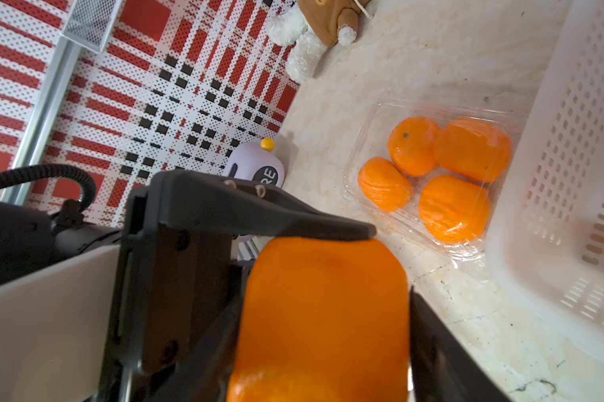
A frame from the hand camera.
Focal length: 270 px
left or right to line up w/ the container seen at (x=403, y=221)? Right.
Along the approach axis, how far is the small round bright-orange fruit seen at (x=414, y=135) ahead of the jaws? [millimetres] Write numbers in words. Two hundred sixty-two millimetres.
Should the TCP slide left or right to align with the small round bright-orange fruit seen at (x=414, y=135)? Right.
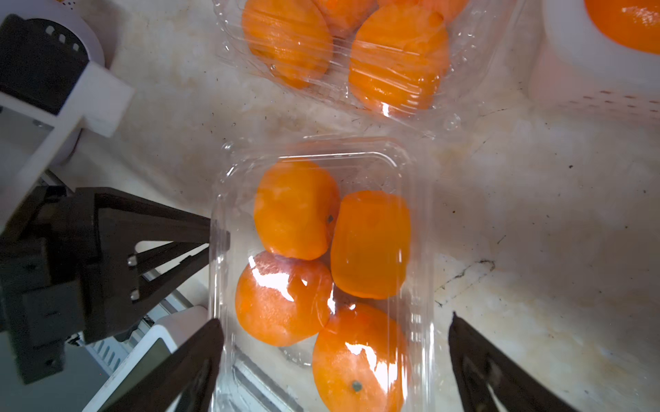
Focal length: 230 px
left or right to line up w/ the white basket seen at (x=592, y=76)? Right.
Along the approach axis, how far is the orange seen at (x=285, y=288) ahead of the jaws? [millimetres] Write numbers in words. Sixty millimetres.
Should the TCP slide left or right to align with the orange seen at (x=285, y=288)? Left.
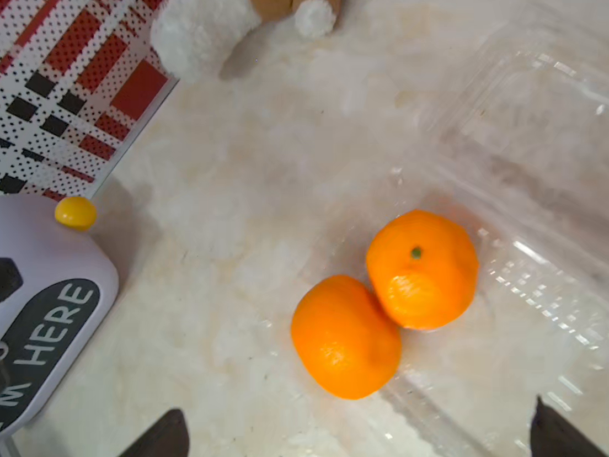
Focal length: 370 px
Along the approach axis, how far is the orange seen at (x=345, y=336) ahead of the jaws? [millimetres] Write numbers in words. One hundred sixteen millimetres.
